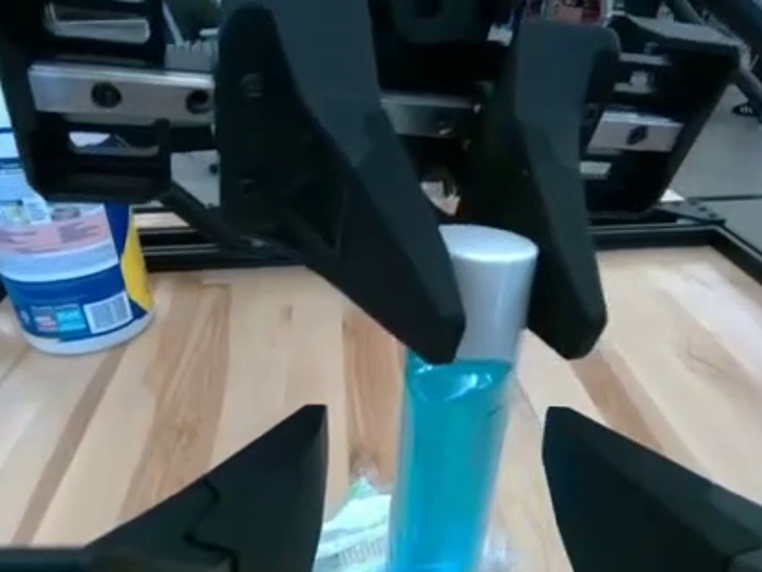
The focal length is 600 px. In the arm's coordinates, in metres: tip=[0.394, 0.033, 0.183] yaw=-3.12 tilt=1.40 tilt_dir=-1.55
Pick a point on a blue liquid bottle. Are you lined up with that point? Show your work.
Blue liquid bottle: at (453, 457)
Spot straight below the gripper: (438, 431)
Error right in the picture ≈ 0.004 m
Error up in the picture ≈ 0.003 m
Picture right, in the arm's axes = (cos(yaw), sin(yaw)) = (cos(-3.12), sin(-3.12)) = (-1.000, -0.022)
Picture up, in the arm's axes = (-sin(yaw), cos(yaw)) = (0.022, -1.000)
Move = error right · picture right + error up · picture up = 0.004 · (-1.000, -0.022) + 0.003 · (0.022, -1.000) = (-0.004, -0.003) m
New position = tip + move = (0.394, 0.033) + (-0.004, -0.003) = (0.390, 0.030) m
Length of the move = √((-0.004)² + (-0.003)²) = 0.005 m
Lined up (within 0.02 m)? 0.005 < 0.02, so yes
